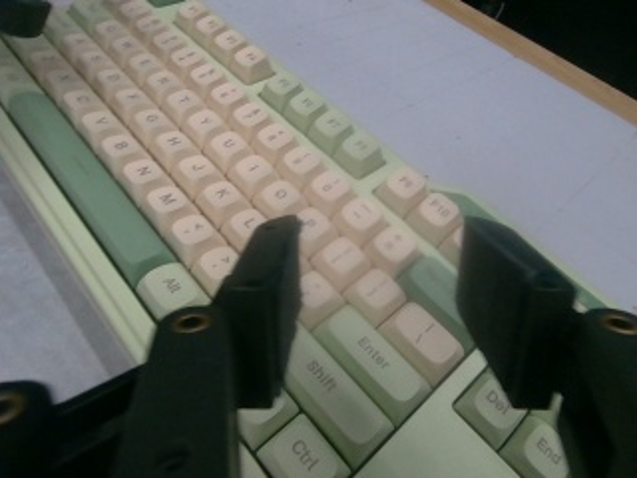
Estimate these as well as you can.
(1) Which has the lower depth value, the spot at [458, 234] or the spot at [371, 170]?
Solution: the spot at [458, 234]
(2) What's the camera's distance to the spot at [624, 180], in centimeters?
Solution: 27.9 centimeters
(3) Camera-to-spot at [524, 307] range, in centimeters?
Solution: 7.2 centimeters
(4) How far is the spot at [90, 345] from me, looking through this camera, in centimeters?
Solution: 16.3 centimeters
